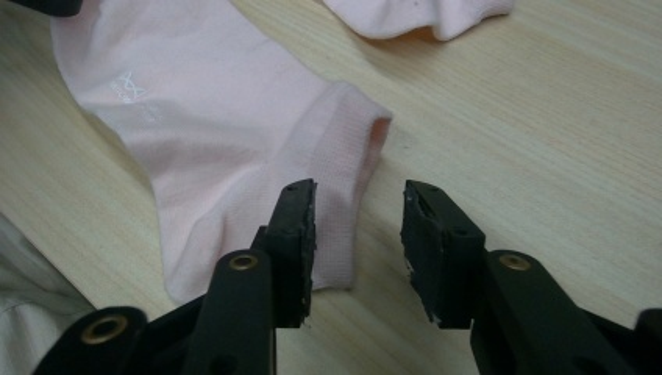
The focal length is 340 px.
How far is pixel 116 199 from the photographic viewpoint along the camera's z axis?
0.14 m

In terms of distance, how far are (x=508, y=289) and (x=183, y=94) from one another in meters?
0.14

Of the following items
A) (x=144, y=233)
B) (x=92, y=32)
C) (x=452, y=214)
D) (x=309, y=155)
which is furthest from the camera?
(x=92, y=32)

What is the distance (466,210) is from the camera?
4.77 inches

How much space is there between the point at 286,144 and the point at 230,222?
1.41 inches

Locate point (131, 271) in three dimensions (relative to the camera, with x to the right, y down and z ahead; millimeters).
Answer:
(-75, 32, 127)

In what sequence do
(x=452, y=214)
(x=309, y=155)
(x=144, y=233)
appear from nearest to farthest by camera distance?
(x=452, y=214), (x=309, y=155), (x=144, y=233)

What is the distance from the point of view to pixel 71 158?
0.474 feet

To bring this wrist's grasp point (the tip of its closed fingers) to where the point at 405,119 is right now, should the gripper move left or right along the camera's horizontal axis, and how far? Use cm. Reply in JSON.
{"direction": "right", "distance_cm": 2.1}

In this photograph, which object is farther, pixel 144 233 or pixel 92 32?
pixel 92 32

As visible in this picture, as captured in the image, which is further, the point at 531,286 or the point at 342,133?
the point at 342,133

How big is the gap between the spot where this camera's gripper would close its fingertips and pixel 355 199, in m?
0.005

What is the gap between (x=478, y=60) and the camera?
5.44 inches

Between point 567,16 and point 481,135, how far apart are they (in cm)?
6.7

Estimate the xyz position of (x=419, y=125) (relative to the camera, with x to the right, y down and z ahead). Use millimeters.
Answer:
(35, -24, 132)

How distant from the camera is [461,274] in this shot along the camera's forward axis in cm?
7.2

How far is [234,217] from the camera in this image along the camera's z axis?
0.12 metres

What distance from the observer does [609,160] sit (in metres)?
0.12

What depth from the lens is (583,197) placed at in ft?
0.39

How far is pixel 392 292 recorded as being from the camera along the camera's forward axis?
11.5 cm

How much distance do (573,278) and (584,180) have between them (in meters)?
0.04

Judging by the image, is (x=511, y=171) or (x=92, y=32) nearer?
(x=511, y=171)

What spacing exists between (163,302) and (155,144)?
6.1 cm

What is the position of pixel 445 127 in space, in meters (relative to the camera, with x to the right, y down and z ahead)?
(0.045, -0.023, 0.131)

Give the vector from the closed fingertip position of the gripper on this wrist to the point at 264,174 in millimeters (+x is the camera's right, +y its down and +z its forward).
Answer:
(-32, -11, 8)

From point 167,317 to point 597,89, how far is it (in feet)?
0.53

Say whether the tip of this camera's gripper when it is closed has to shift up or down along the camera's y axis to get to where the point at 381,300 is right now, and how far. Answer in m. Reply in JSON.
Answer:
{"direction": "down", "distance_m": 0.032}
